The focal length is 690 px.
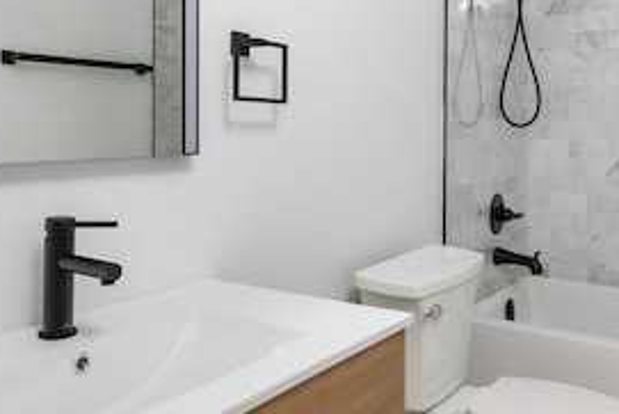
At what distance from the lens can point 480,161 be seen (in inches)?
99.1

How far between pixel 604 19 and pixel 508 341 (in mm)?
1360

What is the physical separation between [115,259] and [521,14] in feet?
6.98

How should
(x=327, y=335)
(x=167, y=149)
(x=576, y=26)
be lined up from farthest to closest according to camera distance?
(x=576, y=26)
(x=167, y=149)
(x=327, y=335)

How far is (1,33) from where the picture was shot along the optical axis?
3.65 ft

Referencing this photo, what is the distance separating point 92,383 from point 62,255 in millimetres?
202

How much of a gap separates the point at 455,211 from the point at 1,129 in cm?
159

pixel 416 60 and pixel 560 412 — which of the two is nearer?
pixel 560 412

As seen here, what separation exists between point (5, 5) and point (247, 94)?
0.54 m

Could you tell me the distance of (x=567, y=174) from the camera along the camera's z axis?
2771 mm

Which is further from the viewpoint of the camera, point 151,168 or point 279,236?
point 279,236

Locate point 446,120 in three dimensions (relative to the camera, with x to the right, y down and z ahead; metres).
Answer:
(0.47, -0.30, 2.29)

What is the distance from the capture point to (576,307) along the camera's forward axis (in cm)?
274

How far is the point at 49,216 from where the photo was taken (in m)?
1.20

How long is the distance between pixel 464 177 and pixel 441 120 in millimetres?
256

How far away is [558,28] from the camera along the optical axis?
2729 millimetres

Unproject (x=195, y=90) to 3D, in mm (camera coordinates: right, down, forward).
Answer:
(-225, -239, 1394)

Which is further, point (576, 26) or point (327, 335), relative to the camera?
point (576, 26)

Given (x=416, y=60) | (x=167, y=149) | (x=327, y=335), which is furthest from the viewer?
(x=416, y=60)

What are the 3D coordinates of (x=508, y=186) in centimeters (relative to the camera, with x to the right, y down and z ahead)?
(80, -9, 271)

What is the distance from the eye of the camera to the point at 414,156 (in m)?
2.13

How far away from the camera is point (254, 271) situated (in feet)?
5.20

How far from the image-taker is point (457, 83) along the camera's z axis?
2.35 metres
